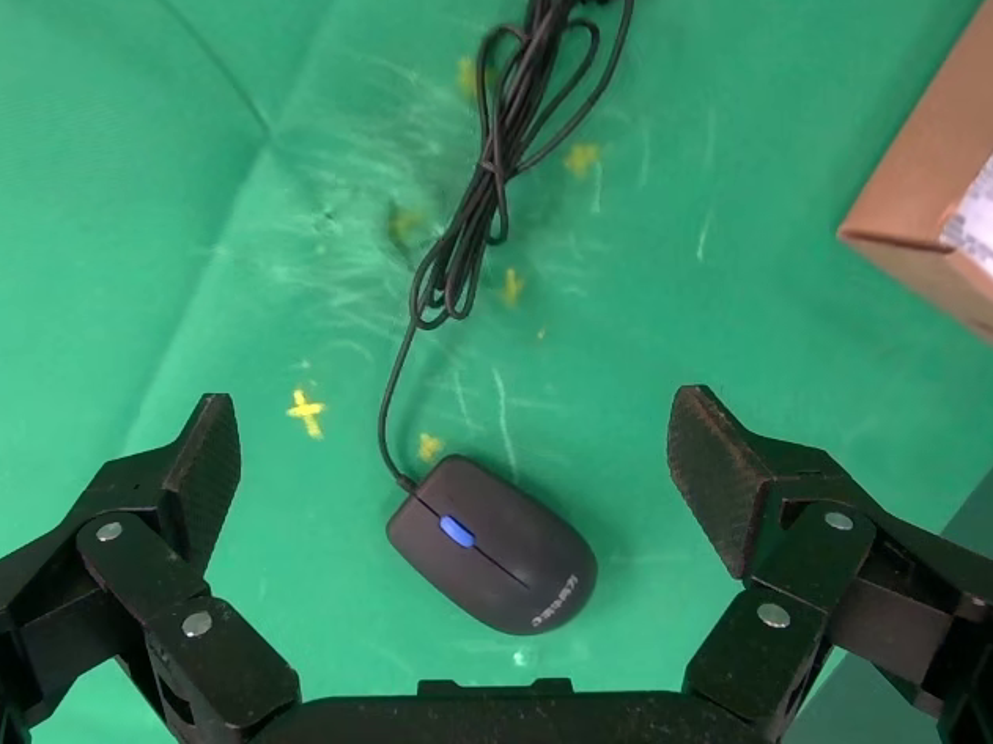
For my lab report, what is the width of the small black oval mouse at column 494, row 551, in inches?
Roughly 2.4in
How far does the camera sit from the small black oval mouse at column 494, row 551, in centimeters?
Roughly 30.5cm
